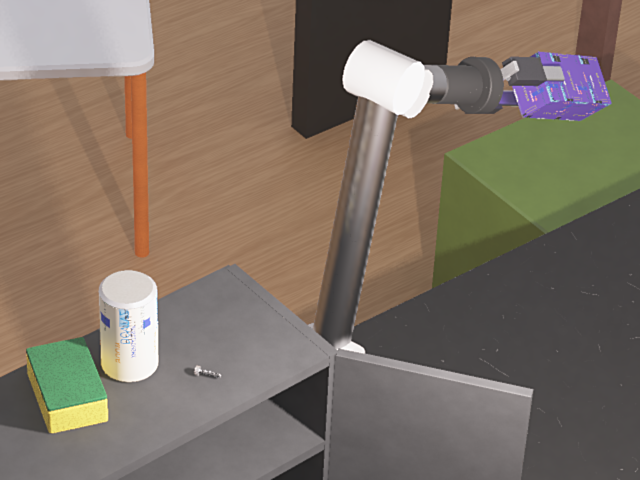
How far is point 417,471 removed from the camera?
2644mm

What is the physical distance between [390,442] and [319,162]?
1822 millimetres

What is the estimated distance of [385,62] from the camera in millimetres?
2587

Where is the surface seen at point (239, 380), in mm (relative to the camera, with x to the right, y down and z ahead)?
(-94, 165, 2519)

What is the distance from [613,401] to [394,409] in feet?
1.556

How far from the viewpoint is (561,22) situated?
15.837 ft

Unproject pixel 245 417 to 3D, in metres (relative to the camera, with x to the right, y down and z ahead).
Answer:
(-0.093, 0.221, 2.673)

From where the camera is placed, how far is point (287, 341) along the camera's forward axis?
257.4 centimetres

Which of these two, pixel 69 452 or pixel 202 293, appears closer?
pixel 69 452

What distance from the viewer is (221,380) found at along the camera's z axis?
251.8 cm

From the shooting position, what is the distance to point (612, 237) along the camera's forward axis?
10.556 ft

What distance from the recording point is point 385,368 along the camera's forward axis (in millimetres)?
2551

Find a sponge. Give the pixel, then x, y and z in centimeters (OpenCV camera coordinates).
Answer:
(66, 385), at (-28.8, 16.5, 244.3)

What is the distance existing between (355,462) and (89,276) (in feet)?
5.018

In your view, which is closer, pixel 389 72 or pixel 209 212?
pixel 389 72

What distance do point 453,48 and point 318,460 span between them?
218.8 centimetres

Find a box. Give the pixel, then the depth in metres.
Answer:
[566,94], 3.010 metres

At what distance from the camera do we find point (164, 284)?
161.01 inches

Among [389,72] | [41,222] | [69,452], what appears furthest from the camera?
[41,222]
